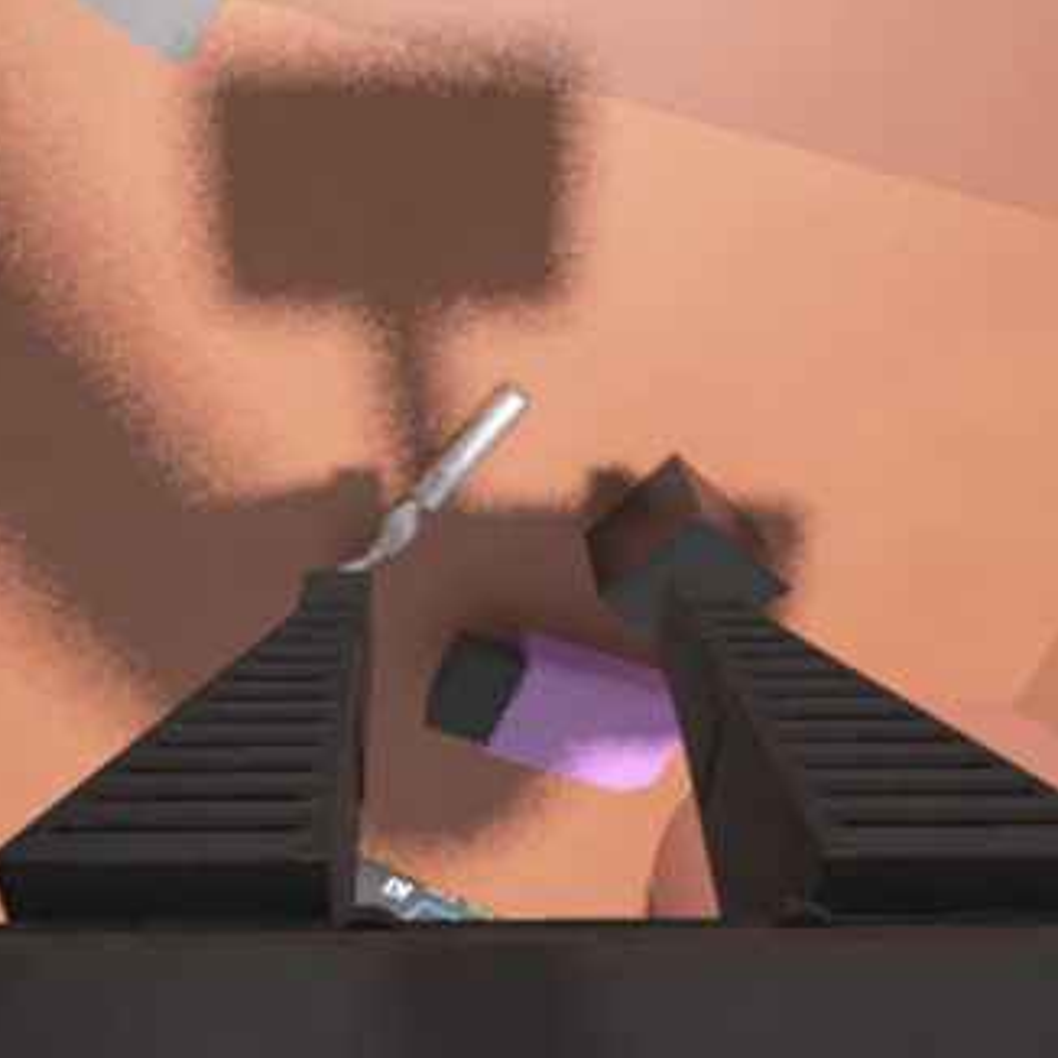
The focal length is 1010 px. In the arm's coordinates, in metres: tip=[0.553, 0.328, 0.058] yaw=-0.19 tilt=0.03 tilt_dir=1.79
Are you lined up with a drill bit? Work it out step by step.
Drill bit: pixel (446, 472)
Spot straight below the gripper: (497, 435)
Error right in the picture ~ -0.009 m
Error up in the picture ~ -0.008 m
Picture right, in the arm's axes = (cos(yaw), sin(yaw)) = (cos(-0.19), sin(-0.19)) = (0.982, -0.189)
Picture up, in the arm's axes = (-sin(yaw), cos(yaw)) = (0.189, 0.982)
Move = error right * picture right + error up * picture up = -0.009 * (0.982, -0.189) + (-0.008) * (0.189, 0.982) = (-0.010, -0.006) m
Goal = tip + move = (0.553, 0.328) + (-0.010, -0.006) = (0.543, 0.322) m
Distance to move = sqrt((-0.010)**2 + (-0.006)**2) = 0.012 m
Lined up (within 0.02 m)? 0.012 < 0.02, so yes
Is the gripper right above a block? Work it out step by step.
Block: pixel (676, 537)
Spot straight below the gripper: (497, 435)
Error right in the picture ~ 0.032 m
Error up in the picture ~ -0.011 m
Picture right, in the arm's axes = (cos(yaw), sin(yaw)) = (cos(-0.19), sin(-0.19)) = (0.982, -0.189)
Picture up, in the arm's axes = (-sin(yaw), cos(yaw)) = (0.189, 0.982)
Move = error right * picture right + error up * picture up = 0.032 * (0.982, -0.189) + (-0.011) * (0.189, 0.982) = (0.029, -0.017) m
Goal = tip + move = (0.553, 0.328) + (0.029, -0.017) = (0.582, 0.311) m
Distance to move = sqrt(0.029**2 + (-0.017)**2) = 0.034 m
Lined up (within 0.02 m)? 0.034 >= 0.02, so no
